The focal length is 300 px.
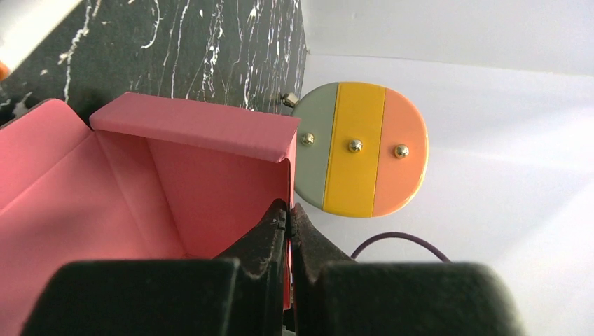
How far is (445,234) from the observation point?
0.727 m

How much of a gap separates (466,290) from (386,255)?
763 millimetres

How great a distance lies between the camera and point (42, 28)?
9.2 centimetres

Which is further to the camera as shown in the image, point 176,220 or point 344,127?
point 344,127

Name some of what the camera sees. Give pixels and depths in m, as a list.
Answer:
- box [175, 189]: 0.176 m

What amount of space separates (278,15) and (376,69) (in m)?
0.443

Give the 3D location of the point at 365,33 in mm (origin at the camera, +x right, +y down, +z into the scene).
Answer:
(176, -326, 718)

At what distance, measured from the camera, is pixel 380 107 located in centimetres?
50.1

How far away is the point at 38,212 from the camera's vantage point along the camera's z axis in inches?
4.08

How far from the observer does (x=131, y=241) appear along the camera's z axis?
15.6 cm

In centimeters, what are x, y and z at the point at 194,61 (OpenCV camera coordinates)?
(-6.7, -7.5, 20.7)

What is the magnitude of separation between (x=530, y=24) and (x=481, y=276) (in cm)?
78.9

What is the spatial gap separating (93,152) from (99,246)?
0.141 ft

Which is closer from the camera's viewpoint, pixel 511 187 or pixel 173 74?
pixel 173 74

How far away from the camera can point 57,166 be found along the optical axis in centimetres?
10.9

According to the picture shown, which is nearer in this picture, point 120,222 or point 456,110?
point 120,222

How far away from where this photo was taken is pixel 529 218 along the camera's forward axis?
70.7 centimetres

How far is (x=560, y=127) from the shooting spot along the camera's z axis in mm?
722
